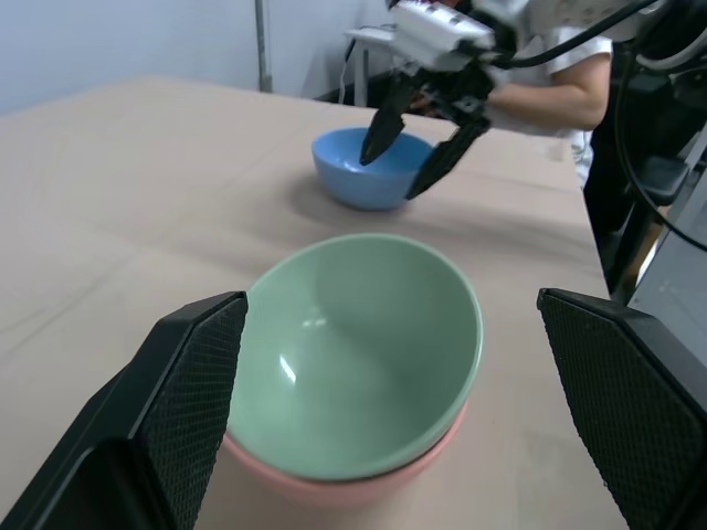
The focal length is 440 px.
Operator: What's the depth to the pink bowl at (343, 493)?
Robot: The range from the camera to the pink bowl at (343, 493) is 171 millimetres.
Operator: Which one's nearer, the surface at (555, 167) or the surface at (320, 253)?
Robot: Between the surface at (555, 167) and the surface at (320, 253), the one more in the foreground is the surface at (320, 253).
Operator: If I drew a straight line from the pink bowl at (343, 493) to the surface at (363, 288), how long would it be?
Robot: The segment joining the pink bowl at (343, 493) and the surface at (363, 288) has a length of 117 millimetres.
Operator: What's the range from the camera to the surface at (363, 288)?
Robot: Relative to the camera, the surface at (363, 288) sits at a depth of 259 millimetres.
Operator: Need depth of the surface at (307, 235) from the camera.
Robot: Measured from the camera, the surface at (307, 235) is 411 millimetres away.
Operator: Depth estimate for the surface at (201, 231), please.
Robot: Seen from the camera, the surface at (201, 231) lies at a depth of 411 millimetres.
Operator: i need the depth for the surface at (322, 222)
Robot: Seen from the camera, the surface at (322, 222) lies at a depth of 432 millimetres.
